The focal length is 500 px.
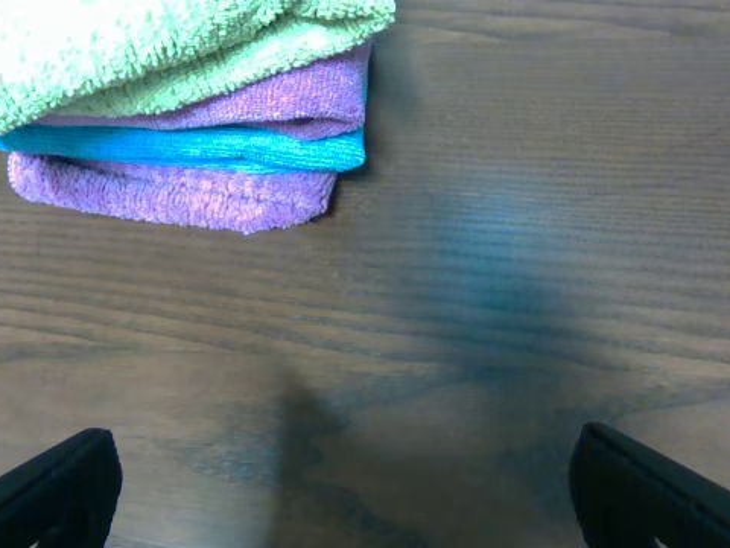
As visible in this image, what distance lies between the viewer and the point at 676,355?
0.181 meters

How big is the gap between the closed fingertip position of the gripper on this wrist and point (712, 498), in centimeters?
6.1

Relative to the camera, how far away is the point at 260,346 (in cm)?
19.0

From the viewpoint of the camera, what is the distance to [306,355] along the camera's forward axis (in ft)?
0.615

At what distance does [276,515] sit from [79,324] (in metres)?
0.113

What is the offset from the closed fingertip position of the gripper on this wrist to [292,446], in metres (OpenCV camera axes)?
(-0.019, 0.027, 0.077)

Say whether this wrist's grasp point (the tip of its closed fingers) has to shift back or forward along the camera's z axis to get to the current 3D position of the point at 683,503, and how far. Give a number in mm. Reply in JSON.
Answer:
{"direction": "back", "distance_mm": 30}

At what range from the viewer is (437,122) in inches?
9.45

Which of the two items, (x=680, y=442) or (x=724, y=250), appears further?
(x=724, y=250)

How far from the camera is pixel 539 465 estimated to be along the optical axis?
166 millimetres

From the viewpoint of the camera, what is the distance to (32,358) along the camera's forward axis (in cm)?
19.2

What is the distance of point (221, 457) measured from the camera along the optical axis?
17.1cm

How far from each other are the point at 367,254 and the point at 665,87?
0.550 ft

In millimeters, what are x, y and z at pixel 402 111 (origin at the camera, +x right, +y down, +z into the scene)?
(18, -80, 245)

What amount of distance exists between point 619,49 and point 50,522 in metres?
0.298

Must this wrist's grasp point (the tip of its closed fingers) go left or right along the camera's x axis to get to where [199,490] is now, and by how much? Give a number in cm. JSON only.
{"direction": "left", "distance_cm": 5.0}

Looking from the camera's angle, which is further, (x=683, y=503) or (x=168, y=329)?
(x=168, y=329)

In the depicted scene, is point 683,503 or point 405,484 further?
point 405,484

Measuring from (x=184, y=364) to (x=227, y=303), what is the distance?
1.15 inches

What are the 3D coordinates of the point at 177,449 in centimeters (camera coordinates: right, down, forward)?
(-6.8, 6.3, 17.3)

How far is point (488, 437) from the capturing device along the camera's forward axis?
17.1 centimetres

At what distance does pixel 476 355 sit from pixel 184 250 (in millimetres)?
130

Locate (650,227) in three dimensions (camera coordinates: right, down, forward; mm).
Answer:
(115, -19, 206)

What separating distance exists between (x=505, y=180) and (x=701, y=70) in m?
0.118

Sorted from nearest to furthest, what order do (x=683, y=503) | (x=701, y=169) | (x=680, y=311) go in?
(x=683, y=503) < (x=680, y=311) < (x=701, y=169)

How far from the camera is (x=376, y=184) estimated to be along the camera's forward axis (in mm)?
224

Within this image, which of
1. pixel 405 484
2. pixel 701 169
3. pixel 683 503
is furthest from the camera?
pixel 701 169
